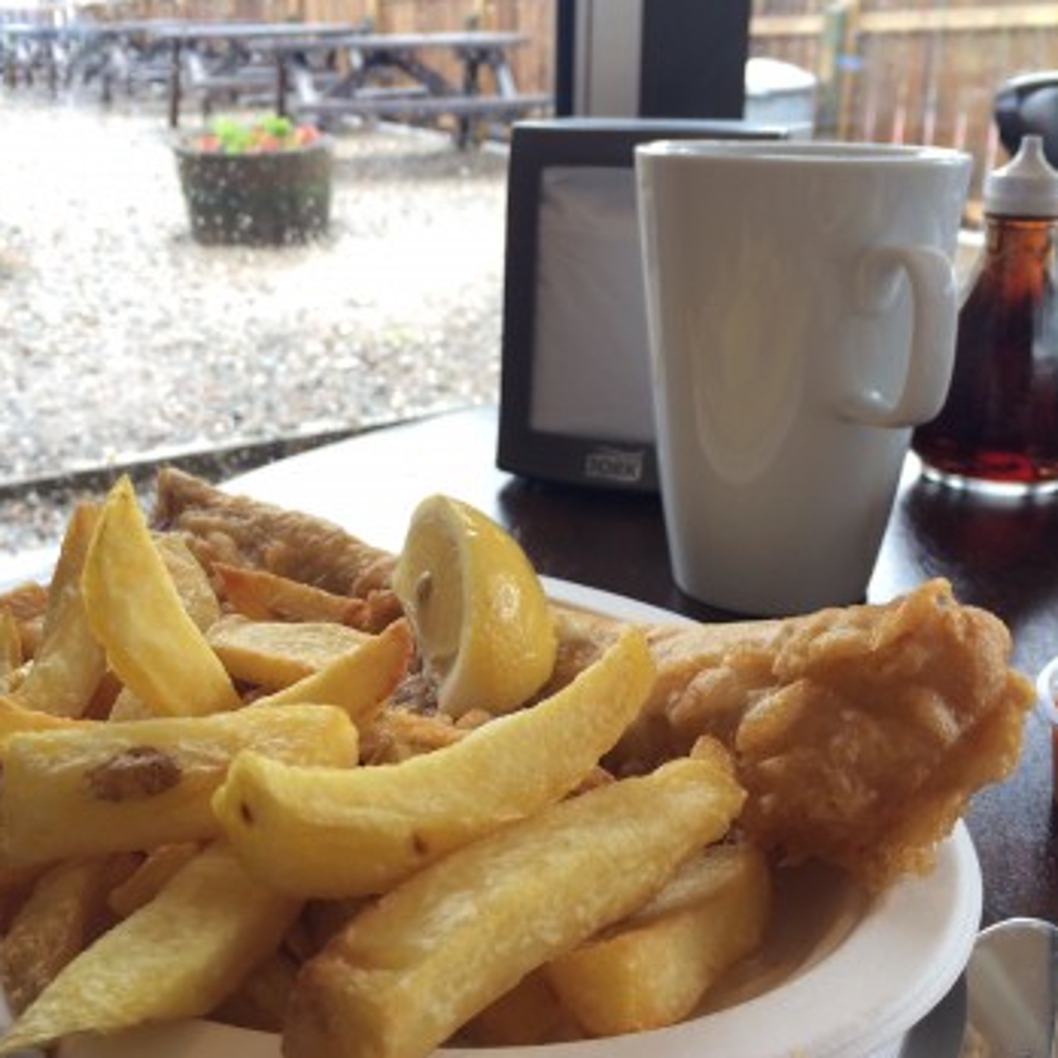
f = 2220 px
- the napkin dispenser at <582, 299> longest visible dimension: 12.5 centimeters
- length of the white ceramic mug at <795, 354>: 13.3 centimeters
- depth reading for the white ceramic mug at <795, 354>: 63.5 centimeters
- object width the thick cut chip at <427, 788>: 2.0 centimeters
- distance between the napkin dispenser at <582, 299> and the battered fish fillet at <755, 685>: 28.3 centimeters
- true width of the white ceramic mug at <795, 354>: 8.6 centimeters
